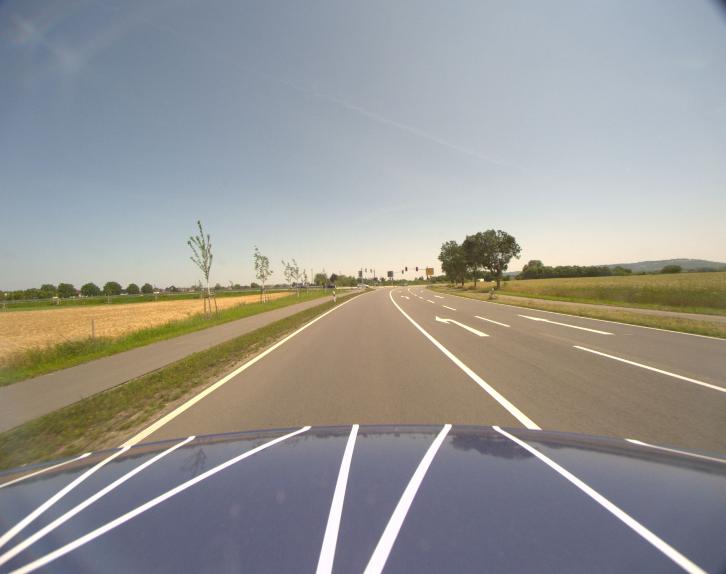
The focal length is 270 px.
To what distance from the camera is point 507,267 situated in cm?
4023

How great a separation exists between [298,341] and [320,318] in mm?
5120

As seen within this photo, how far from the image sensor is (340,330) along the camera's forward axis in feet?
32.5

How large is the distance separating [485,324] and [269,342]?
26.3 ft

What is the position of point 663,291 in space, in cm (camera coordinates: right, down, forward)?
(1744, 28, 1641)

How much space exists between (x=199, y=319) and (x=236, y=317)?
2152 mm

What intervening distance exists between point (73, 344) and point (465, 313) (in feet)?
52.9

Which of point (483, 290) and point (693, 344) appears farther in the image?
point (483, 290)

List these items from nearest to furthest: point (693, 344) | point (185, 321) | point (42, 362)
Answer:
point (693, 344) < point (42, 362) < point (185, 321)

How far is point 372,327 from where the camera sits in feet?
34.5

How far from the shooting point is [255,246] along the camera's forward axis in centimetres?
2644

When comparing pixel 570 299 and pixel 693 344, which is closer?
pixel 693 344

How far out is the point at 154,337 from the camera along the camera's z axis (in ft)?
38.9

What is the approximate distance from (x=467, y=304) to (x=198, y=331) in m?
16.9

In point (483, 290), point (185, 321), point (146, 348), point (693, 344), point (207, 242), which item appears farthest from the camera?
point (483, 290)

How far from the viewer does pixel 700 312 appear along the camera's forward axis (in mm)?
12732

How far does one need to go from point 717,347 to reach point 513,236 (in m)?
37.2

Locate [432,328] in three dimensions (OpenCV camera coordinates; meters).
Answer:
(2.48, 1.51, 9.88)

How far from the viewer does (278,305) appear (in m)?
27.1

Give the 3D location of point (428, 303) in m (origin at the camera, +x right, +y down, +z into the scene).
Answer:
(5.13, 1.31, 21.86)

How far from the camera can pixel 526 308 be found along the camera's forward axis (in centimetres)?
1640

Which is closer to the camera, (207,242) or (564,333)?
(564,333)

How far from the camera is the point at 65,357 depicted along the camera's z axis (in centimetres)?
856
